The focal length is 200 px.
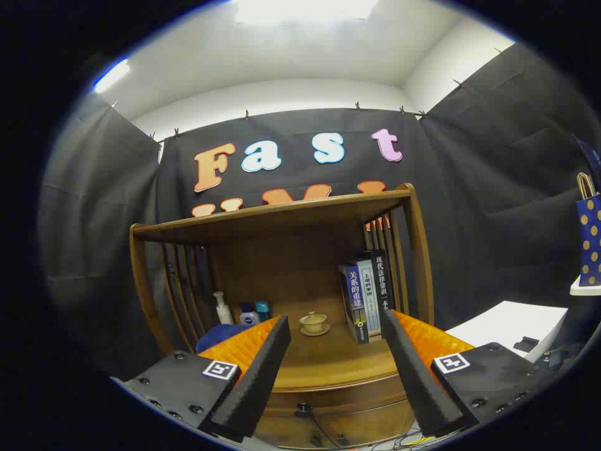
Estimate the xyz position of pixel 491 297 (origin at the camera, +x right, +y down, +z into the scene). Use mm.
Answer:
(1167, 519, 775)

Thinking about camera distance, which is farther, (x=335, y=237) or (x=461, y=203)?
(x=461, y=203)

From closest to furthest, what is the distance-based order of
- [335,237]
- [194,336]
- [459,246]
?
[194,336] → [335,237] → [459,246]

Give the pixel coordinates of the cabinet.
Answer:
[303,401]

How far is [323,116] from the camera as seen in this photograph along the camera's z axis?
1.276m

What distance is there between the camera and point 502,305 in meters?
0.437

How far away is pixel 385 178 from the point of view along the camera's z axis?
1.193 metres

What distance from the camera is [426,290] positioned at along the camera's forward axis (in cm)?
29.6

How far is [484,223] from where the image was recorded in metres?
0.885

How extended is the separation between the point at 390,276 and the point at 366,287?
0.070 metres

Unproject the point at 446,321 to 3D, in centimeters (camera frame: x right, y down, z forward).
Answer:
(95.1, 74.6, 97.7)

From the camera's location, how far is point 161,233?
1.204 ft

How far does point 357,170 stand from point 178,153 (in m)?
1.269

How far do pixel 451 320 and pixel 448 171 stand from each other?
48.34 inches

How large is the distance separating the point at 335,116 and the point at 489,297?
5.866 feet

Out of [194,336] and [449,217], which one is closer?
[194,336]

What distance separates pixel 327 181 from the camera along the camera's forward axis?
1168 millimetres

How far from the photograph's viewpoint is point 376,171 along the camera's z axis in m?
1.200
